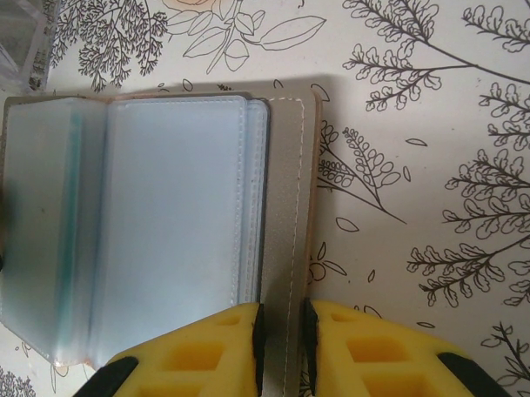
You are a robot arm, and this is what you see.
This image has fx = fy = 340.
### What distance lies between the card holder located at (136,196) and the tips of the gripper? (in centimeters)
Measured from the fingertips, the card holder located at (136,196) is 6.0 cm away.

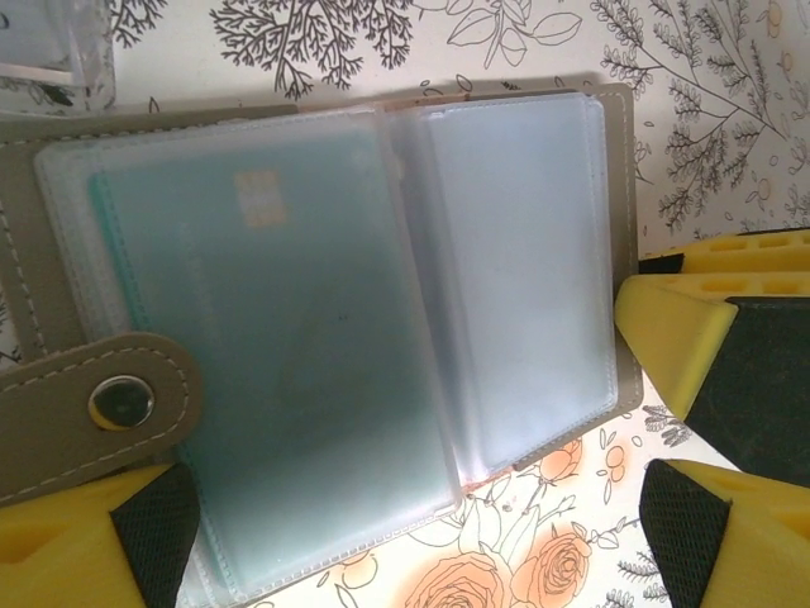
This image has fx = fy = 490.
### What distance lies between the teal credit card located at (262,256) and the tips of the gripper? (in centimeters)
Measured from the fingertips, the teal credit card is 5.3 cm away.

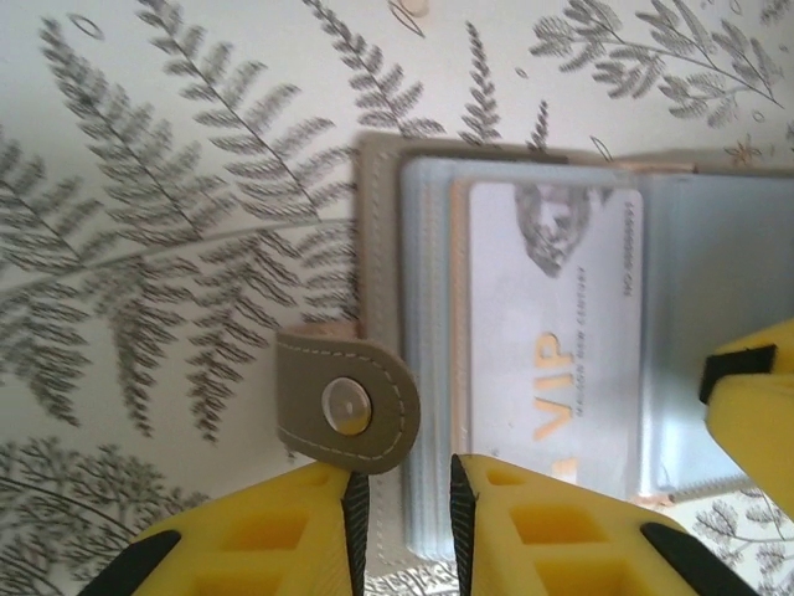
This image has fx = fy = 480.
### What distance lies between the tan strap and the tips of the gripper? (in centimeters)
Measured from the fingertips, the tan strap is 2.6 cm away.

